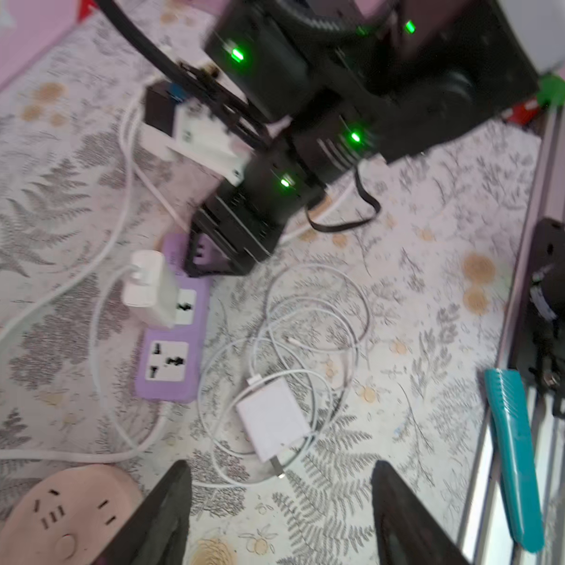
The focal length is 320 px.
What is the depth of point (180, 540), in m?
0.084
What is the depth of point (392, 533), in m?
0.077
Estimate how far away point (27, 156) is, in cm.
39.8
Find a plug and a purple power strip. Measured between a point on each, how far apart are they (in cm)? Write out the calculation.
Plug: at (149, 287), depth ≈ 25.0 cm
Purple power strip: at (171, 348), depth ≈ 29.1 cm
Difference across the image ≈ 5.1 cm
Depth difference = 29.1 − 25.0 = 4.1 cm
Distance = √(difference across the image² + depth difference²) = √(5.1² + 4.1²) = 6.5 cm
